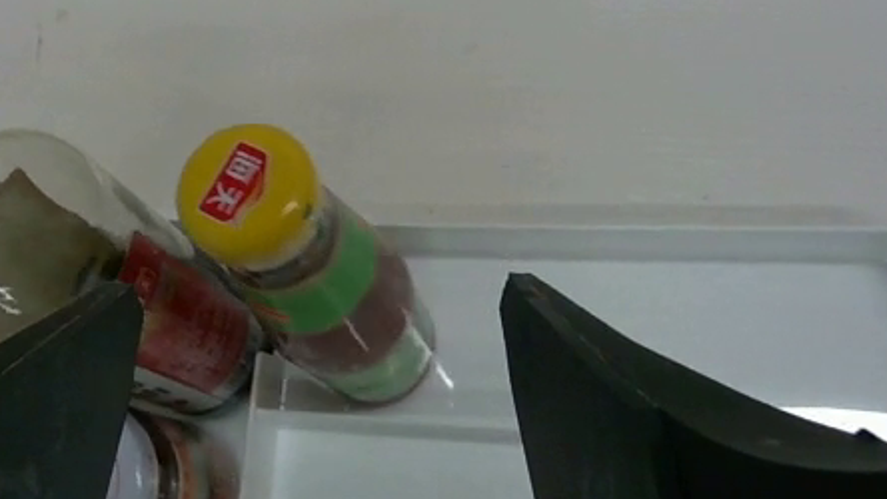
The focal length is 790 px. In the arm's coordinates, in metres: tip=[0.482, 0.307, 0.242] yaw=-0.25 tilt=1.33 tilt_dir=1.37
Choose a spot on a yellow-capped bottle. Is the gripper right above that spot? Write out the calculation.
Yellow-capped bottle: pixel (302, 244)
Going straight down, the gripper lands at: (448, 449)
Error right in the image ≈ -0.011 m
Error up in the image ≈ 0.021 m
Image right, in the arm's axes = (cos(yaw), sin(yaw)) = (cos(-0.25), sin(-0.25)) = (0.969, -0.247)
Image up, in the arm's axes = (-sin(yaw), cos(yaw)) = (0.247, 0.969)
Move = error right × image right + error up × image up = -0.011 × (0.969, -0.247) + 0.021 × (0.247, 0.969) = (-0.005, 0.023) m
Goal = tip + move = (0.482, 0.307) + (-0.005, 0.023) = (0.477, 0.330) m
Distance to move = √((-0.005)² + 0.023²) = 0.024 m
Lined up (within 0.02 m)? 0.024 ≥ 0.02, so no
